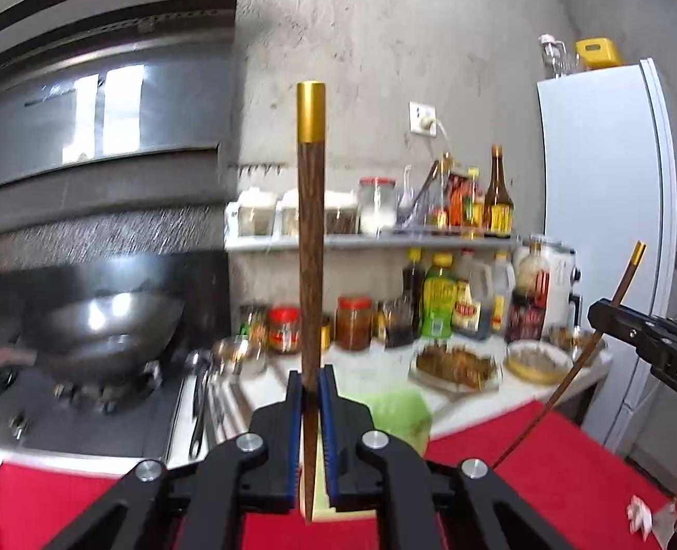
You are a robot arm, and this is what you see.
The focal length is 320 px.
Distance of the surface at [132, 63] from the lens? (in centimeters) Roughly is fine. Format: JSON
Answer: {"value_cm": 50}
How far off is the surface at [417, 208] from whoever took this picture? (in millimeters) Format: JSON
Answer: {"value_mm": 763}
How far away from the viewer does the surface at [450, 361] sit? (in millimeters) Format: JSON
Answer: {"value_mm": 665}
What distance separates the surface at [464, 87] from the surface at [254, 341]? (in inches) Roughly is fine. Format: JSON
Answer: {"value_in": 38}
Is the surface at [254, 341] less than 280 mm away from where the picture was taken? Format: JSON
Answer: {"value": false}
